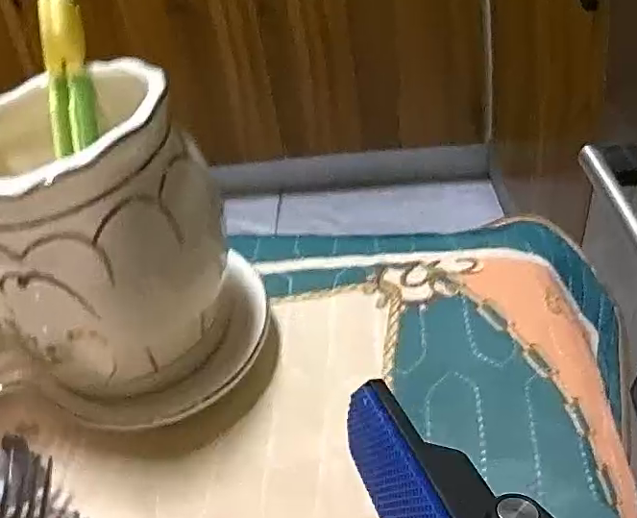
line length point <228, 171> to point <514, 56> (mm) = 610
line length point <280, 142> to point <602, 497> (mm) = 1021
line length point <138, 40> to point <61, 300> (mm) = 955
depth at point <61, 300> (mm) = 157
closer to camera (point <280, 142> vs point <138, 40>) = point <138, 40>
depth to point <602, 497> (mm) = 175
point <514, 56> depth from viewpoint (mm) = 854
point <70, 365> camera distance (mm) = 179
